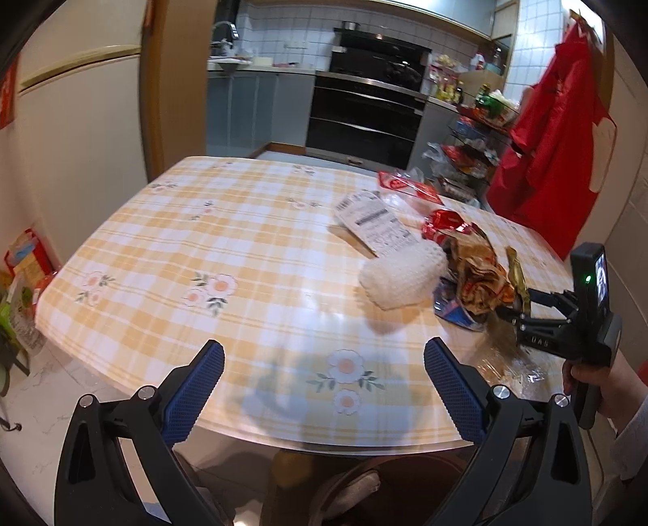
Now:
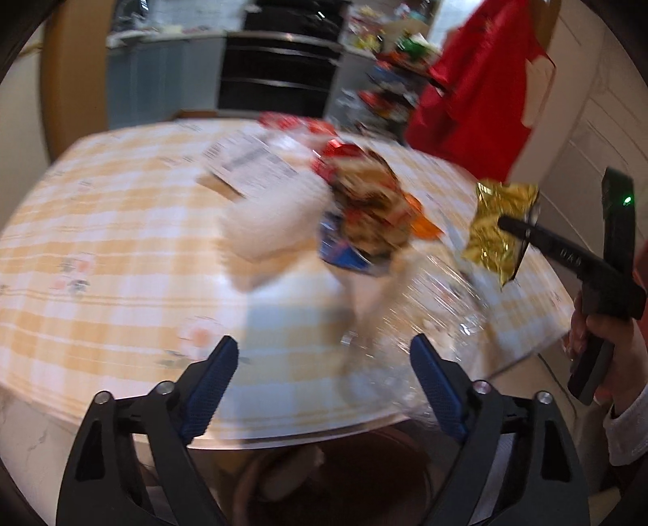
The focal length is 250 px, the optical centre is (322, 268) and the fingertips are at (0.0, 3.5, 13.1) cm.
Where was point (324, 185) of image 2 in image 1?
[441, 252]
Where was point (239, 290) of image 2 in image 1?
[377, 332]
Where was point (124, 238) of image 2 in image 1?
[263, 269]
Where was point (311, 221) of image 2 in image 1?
[431, 283]
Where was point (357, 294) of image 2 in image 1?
[458, 344]
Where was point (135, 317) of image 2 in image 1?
[283, 342]
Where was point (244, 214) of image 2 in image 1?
[386, 271]
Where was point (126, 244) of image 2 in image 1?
[266, 275]
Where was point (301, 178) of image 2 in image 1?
[422, 243]
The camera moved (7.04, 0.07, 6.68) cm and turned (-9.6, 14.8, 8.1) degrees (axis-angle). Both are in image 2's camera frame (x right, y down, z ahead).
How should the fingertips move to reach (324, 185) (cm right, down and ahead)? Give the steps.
In image 1: (441, 252)
Lens distortion: too large to triangulate
Depth ~ 26.7 cm
Right of the camera ~ 0.3 cm
Down from the camera ~ -9.3 cm
Offset = (right, down, depth) - fingertips = (0.3, -9.3, 26.7) - (0.0, 3.5, 13.1) = (0.3, -12.8, 13.6) cm
Is that point where the fingertips would close? no
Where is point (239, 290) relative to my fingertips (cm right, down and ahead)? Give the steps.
In image 1: (377, 332)
Lens distortion: too large to triangulate
Depth ~ 21.9 cm
Right of the camera ~ -7.5 cm
Down from the camera ~ 2.0 cm
Offset = (right, down, depth) - fingertips = (-7.5, 2.0, 21.9) - (0.0, 3.5, 13.1) = (-7.5, -1.5, 8.8) cm
Is that point where the fingertips would close? no
